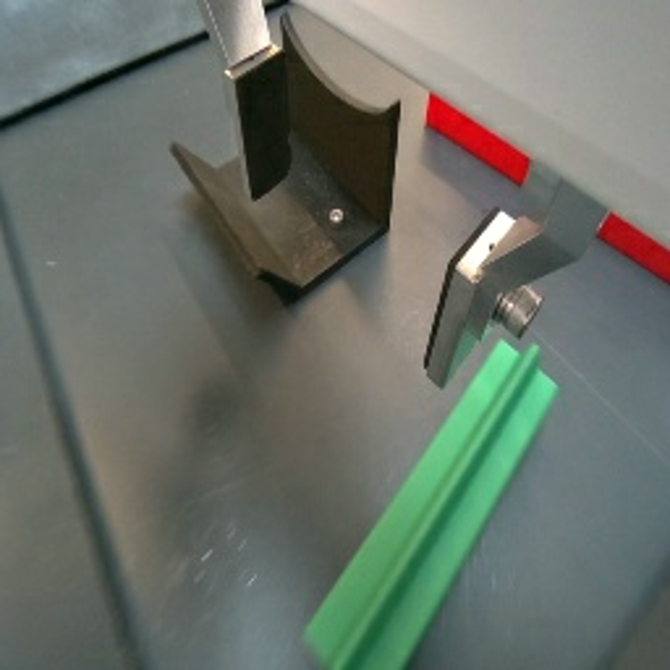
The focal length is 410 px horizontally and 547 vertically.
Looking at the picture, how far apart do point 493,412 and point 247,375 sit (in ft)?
0.445

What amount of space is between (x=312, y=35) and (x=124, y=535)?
15.63 inches

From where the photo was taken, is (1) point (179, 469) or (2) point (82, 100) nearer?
(1) point (179, 469)

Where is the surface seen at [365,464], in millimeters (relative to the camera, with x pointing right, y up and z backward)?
(20, -51, -215)

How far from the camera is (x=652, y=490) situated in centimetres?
20.3

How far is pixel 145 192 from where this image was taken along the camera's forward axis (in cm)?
32.2

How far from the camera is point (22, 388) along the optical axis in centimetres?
22.1

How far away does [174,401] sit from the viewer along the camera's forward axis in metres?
0.236

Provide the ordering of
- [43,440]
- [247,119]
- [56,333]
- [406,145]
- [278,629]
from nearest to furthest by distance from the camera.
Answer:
[247,119] < [278,629] < [43,440] < [56,333] < [406,145]

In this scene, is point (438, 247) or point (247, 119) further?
point (438, 247)

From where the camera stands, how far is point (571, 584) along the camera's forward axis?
7.28 inches

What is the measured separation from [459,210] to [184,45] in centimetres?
32.2

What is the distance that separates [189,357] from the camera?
0.818ft

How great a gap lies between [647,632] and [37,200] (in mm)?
431

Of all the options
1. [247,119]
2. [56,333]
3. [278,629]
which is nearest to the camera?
[247,119]

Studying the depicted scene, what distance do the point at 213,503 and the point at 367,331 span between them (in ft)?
0.381

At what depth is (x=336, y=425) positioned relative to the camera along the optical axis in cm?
22.5

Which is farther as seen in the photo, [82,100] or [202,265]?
[82,100]

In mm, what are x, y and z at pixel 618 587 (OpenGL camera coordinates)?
(133, -86, -184)

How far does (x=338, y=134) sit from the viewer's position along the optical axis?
0.939 feet

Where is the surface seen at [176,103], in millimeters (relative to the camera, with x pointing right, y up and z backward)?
(-141, 162, -379)

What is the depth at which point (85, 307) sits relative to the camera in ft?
0.885

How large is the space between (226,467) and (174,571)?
4.4 centimetres
